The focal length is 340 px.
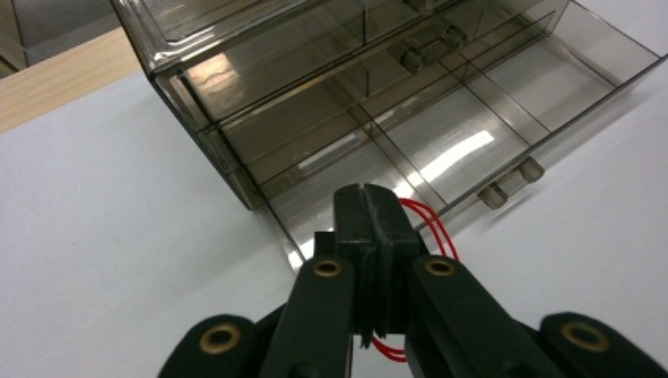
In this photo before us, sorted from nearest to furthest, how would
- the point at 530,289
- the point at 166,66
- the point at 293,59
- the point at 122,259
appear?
1. the point at 166,66
2. the point at 293,59
3. the point at 530,289
4. the point at 122,259

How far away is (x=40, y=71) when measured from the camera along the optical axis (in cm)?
30.2

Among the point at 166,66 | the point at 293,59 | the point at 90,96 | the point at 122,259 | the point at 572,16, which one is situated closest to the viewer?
the point at 166,66

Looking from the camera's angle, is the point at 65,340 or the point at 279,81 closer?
the point at 279,81

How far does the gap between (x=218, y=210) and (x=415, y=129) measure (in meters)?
0.13

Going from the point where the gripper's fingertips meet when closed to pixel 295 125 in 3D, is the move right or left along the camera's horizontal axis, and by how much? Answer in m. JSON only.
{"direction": "left", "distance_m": 0.028}

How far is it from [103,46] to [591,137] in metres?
0.39

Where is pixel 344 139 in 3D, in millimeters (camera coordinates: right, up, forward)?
(6, 28, 194)

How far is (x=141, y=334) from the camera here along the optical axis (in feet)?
0.56

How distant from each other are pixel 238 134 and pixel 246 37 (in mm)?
45

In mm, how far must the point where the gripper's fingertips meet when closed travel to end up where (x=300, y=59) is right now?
65

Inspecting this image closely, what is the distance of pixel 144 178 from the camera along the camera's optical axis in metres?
0.21

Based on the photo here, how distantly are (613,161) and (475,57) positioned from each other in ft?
0.33

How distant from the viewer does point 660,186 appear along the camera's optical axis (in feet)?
0.61

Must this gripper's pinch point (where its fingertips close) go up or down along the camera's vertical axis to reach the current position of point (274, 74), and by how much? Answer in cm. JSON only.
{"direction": "up", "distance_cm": 5.2}

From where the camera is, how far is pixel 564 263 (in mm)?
171

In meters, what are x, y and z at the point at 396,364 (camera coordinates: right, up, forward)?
(0.028, -0.079, 0.154)

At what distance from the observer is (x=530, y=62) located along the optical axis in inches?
9.07

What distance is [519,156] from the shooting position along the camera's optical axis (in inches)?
6.45

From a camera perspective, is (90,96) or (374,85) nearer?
(374,85)

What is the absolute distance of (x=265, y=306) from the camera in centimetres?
17.2

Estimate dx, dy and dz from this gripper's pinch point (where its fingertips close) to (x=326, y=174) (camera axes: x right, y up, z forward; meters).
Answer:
(-0.014, 0.017, 0.089)

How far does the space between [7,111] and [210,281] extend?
25.0 cm

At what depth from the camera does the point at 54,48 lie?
1131mm

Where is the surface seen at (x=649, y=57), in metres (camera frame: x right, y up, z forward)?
(0.186, 0.078, 0.200)

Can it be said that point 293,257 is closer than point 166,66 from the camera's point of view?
No

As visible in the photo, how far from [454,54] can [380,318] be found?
0.541 feet
